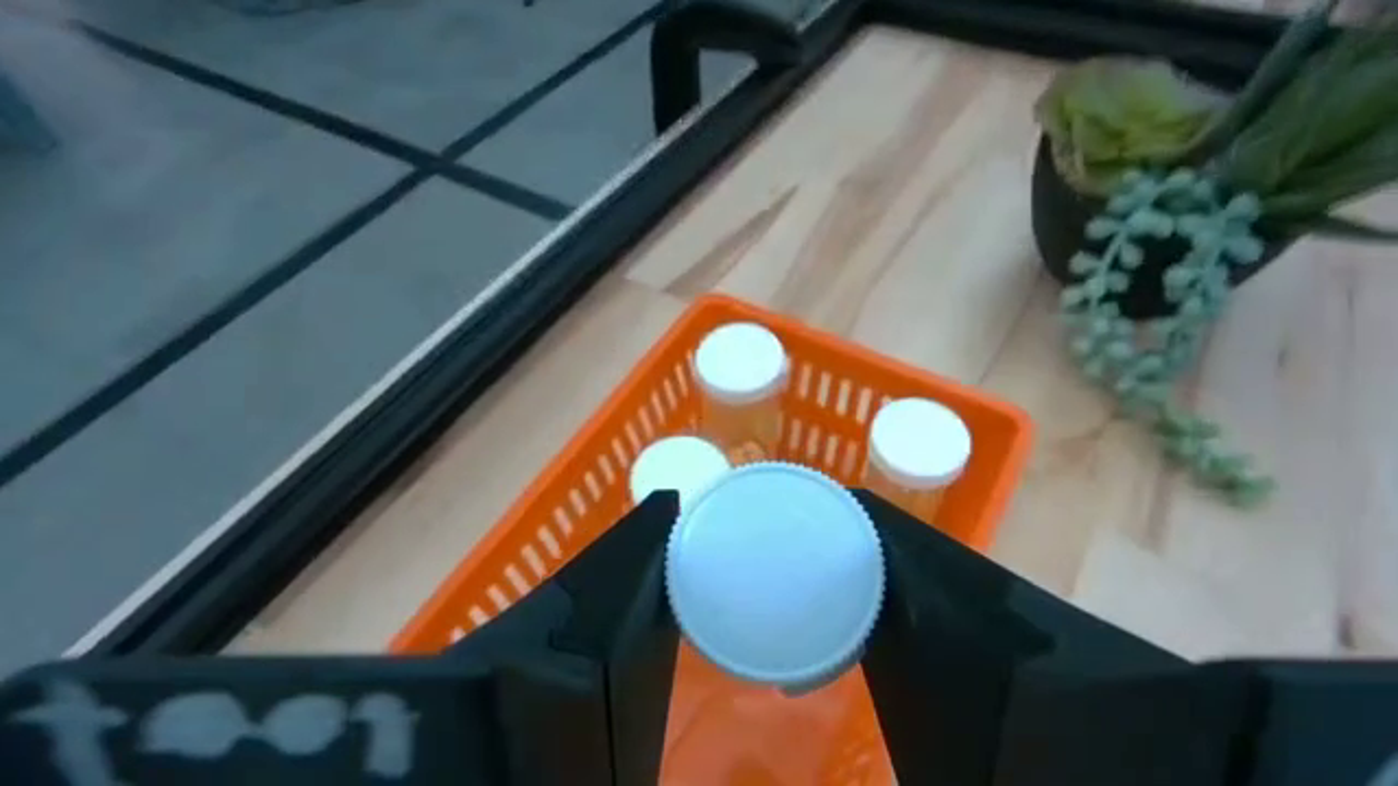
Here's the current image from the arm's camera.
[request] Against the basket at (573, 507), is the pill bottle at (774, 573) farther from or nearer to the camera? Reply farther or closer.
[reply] Closer
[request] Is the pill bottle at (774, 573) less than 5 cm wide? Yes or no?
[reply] Yes
